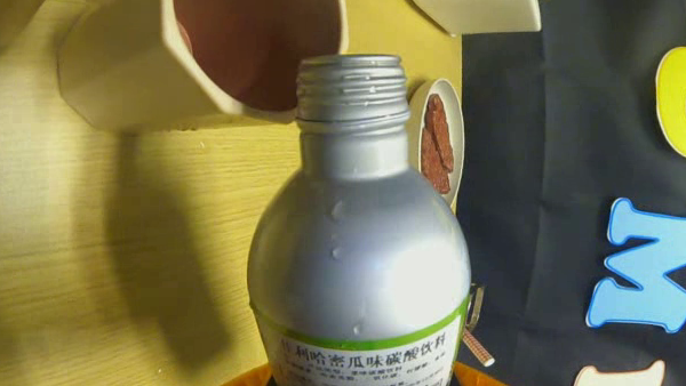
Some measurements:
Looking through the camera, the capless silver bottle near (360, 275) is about 7.7 centimeters away.
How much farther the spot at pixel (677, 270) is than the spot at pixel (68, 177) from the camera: 37.3 centimeters.
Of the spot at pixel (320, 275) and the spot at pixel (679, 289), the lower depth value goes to the spot at pixel (320, 275).
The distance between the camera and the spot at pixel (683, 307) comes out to 51.8 centimeters.
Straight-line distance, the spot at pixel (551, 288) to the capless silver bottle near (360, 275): 76.0 centimeters.
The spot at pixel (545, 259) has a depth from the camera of 67.4 centimeters.
